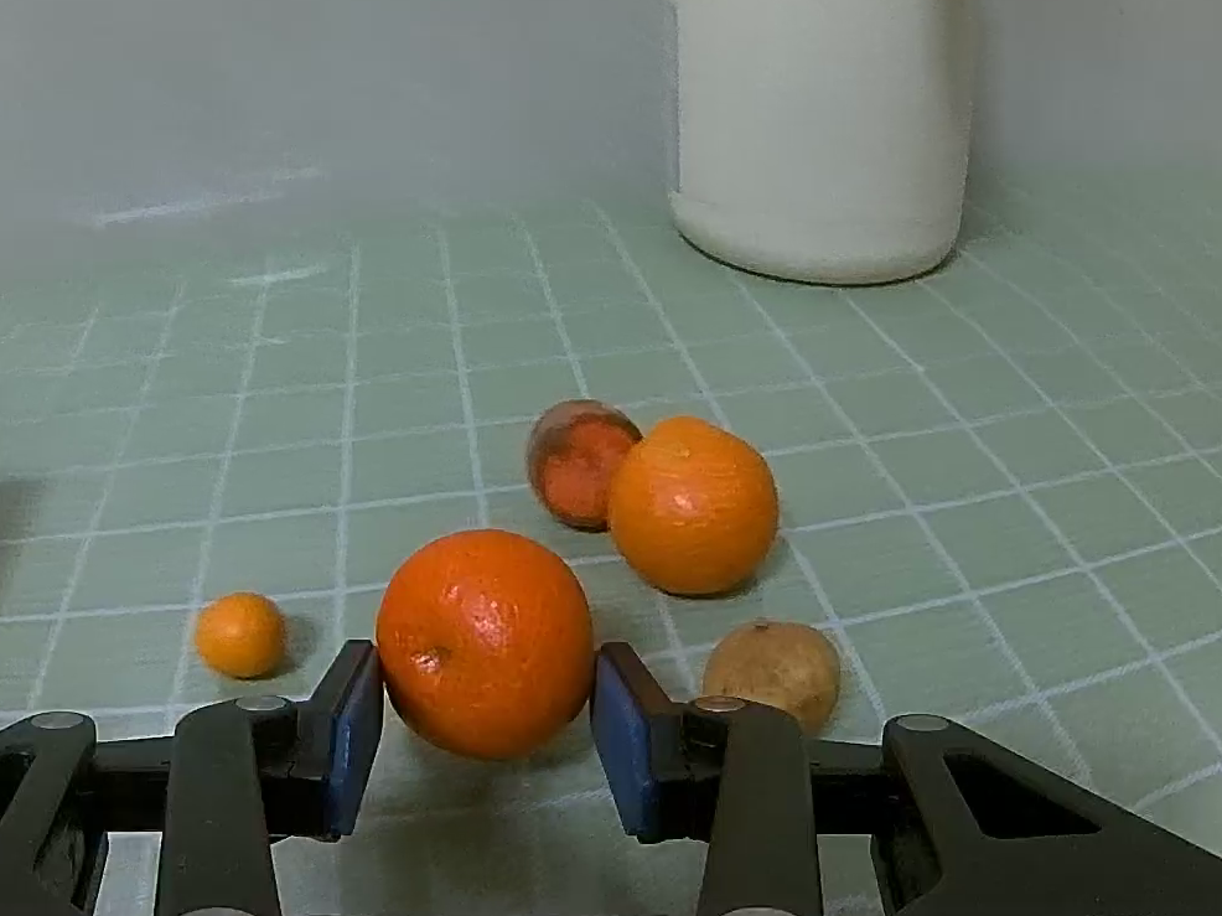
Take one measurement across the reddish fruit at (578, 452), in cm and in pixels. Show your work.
Physical size ≈ 3.0 cm
Opposite edges: (553, 517), (599, 403)
Size in the image = √((599 − 553)² + (517 − 403)²) = 123 px
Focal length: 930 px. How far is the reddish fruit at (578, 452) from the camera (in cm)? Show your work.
Depth = focal length × physical size ÷ size in the image = 930 × 3.0 ÷ 123 = 22.7 cm
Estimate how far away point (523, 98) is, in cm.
42.2
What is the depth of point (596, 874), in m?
0.151
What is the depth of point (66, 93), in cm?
40.2
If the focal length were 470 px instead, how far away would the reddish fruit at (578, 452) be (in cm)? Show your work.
Depth = focal length × physical size ÷ size in the image = 470 × 3.0 ÷ 123 = 11.5 cm
